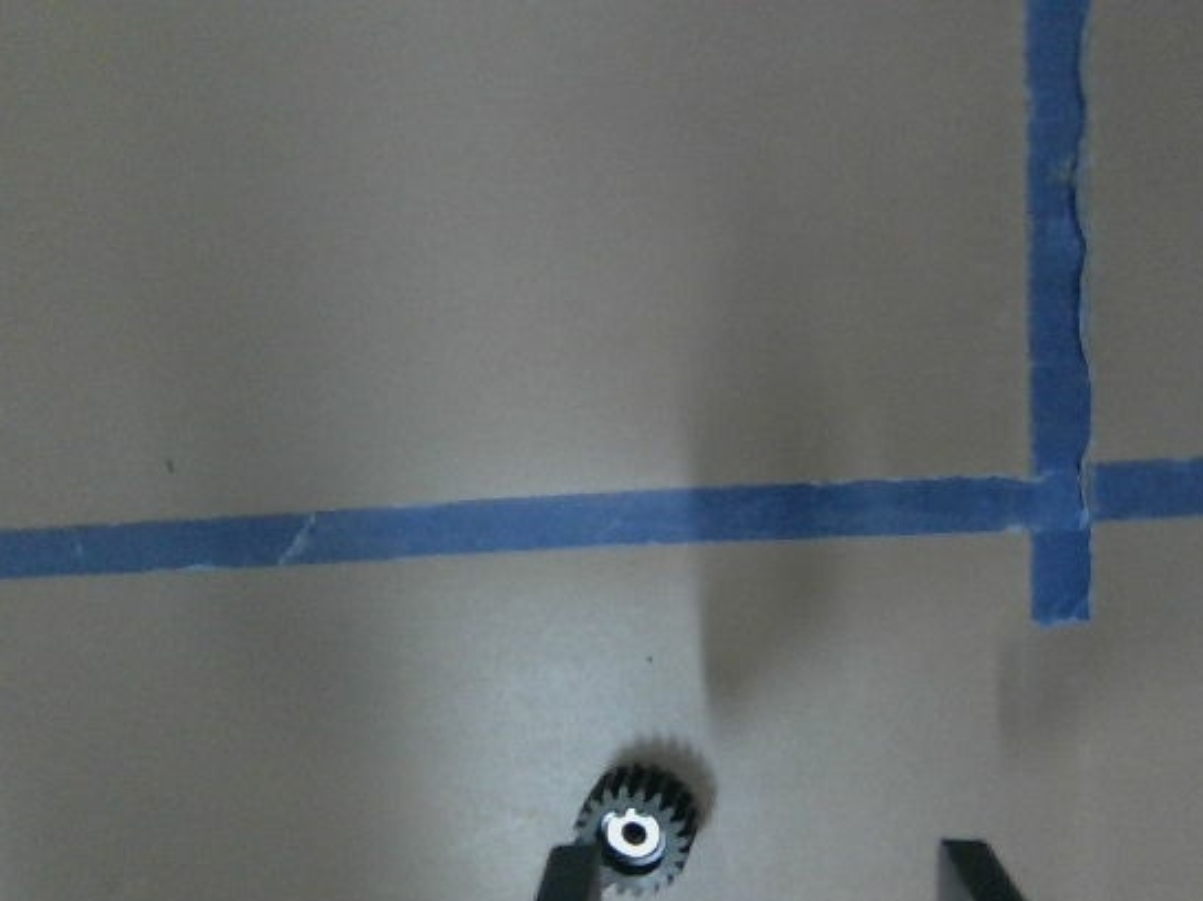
how wide would u say the thin black gear is
Answer in centimeters. Tell me briefly.
Close to 2.1 centimeters.

what is distance of the thin black gear to the camera
Answer in centimeters. Tell me briefly.
Roughly 19.1 centimeters from the viewpoint.

